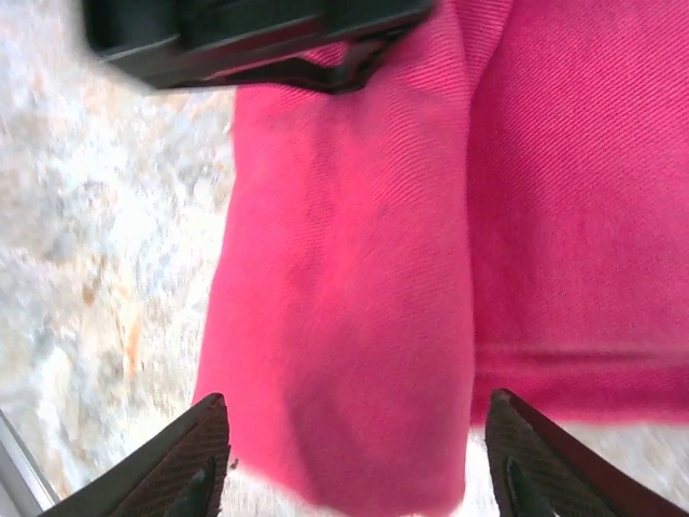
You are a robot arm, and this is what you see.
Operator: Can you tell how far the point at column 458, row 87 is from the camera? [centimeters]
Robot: 12.5 cm.
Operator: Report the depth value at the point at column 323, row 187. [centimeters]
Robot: 14.0 cm.
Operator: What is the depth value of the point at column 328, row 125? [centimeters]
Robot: 14.4 cm.
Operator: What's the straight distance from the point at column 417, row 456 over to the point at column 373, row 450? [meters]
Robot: 0.012 m.
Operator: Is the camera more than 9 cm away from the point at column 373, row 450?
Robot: Yes.
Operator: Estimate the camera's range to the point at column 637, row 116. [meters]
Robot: 0.126 m.
